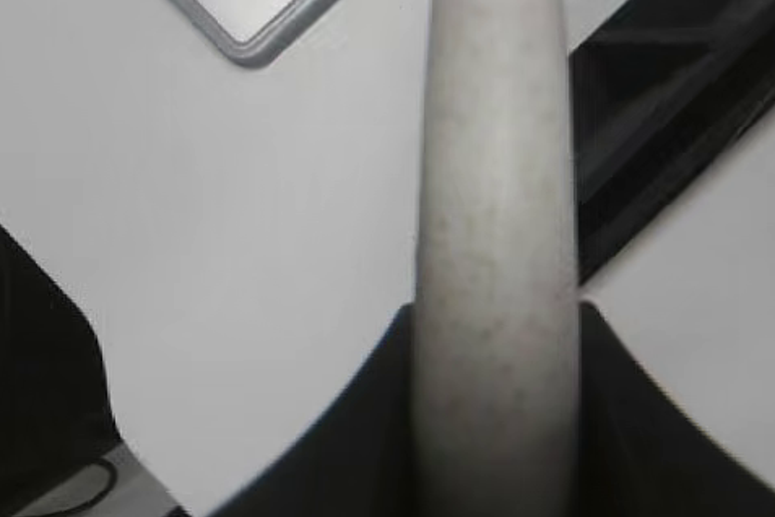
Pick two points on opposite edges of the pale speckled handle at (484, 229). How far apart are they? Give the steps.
True size: about 1.7 cm
Edge pixels: (419, 229), (574, 229)
Size in pixels = 574 - 419 = 155 px
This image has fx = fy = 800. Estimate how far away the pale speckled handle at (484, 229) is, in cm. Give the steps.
Depth = focal length * true size / size in pixels = 800 * 1.7 / 155 = 8.8 cm
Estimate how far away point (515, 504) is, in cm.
8.2
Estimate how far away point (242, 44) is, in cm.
33.9
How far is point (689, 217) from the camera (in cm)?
36.4
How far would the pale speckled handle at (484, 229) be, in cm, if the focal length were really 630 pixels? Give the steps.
Depth = focal length * true size / size in pixels = 630 * 1.7 / 155 = 6.9 cm
